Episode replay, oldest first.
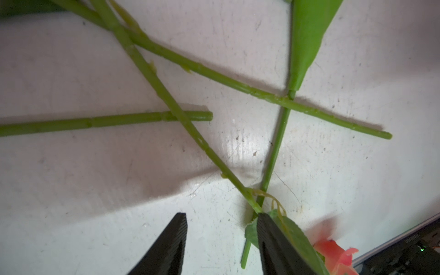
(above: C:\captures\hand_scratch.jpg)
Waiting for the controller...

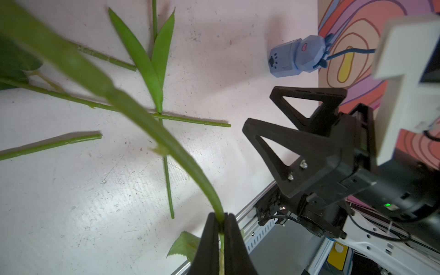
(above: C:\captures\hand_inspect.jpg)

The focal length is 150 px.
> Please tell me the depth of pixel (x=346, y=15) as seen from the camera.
0.411 metres
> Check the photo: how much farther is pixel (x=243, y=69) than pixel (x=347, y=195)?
0.161 metres
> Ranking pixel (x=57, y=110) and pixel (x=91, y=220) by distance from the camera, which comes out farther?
Pixel (x=91, y=220)
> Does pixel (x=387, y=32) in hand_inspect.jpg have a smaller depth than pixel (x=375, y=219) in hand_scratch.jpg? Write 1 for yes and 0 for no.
1
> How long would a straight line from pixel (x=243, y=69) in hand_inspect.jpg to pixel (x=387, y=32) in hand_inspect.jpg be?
0.209 metres
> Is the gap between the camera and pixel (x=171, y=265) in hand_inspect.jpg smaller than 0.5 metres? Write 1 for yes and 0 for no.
1
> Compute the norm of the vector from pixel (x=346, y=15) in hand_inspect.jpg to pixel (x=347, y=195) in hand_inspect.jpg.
0.506 metres
